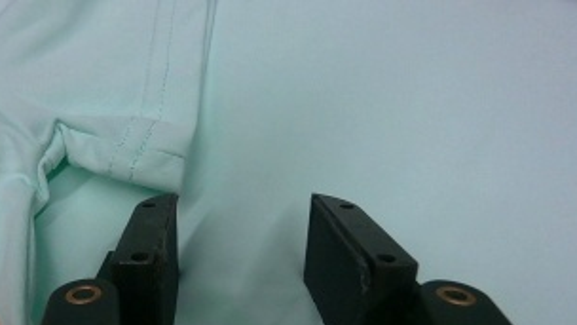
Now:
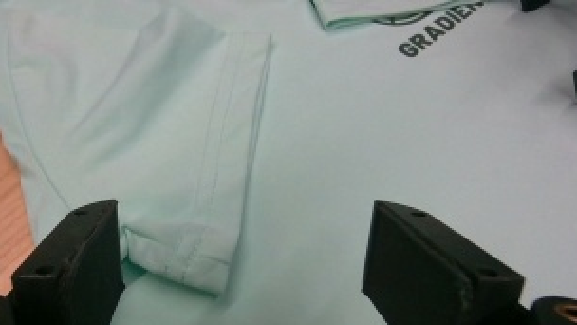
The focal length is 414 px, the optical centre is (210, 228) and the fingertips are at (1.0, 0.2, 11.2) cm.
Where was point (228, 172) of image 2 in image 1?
[181, 61]
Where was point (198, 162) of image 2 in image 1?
[147, 53]
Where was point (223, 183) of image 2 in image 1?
[175, 73]
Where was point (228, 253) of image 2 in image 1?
[183, 146]
